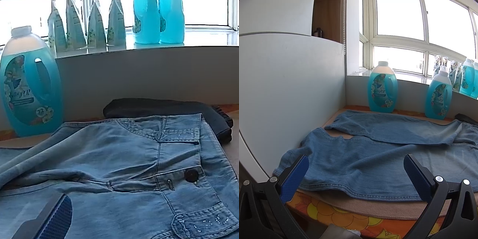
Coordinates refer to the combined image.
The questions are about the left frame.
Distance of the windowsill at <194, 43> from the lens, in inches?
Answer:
24.4
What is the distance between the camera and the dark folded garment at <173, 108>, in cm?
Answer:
58.8
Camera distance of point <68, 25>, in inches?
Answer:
27.1
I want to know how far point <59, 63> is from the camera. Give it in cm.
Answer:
58.9
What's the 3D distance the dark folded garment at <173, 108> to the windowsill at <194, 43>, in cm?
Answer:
19.5
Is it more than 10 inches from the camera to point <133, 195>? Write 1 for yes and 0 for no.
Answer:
1
